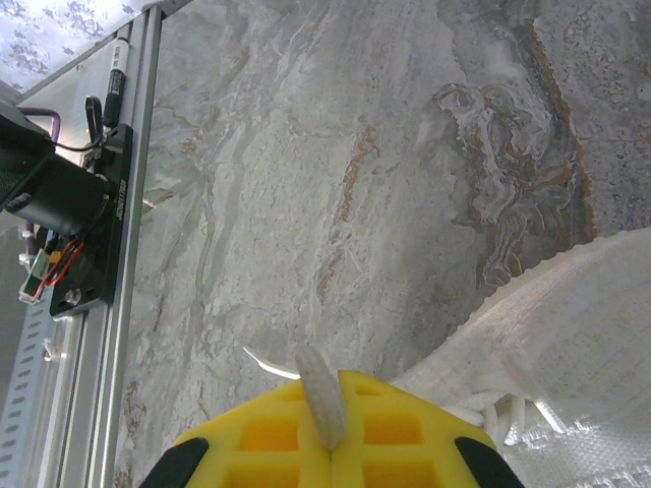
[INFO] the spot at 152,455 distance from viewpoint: 0.252 m
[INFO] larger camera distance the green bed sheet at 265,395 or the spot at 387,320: can't see any green bed sheet
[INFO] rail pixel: 131,254
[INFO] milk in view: no
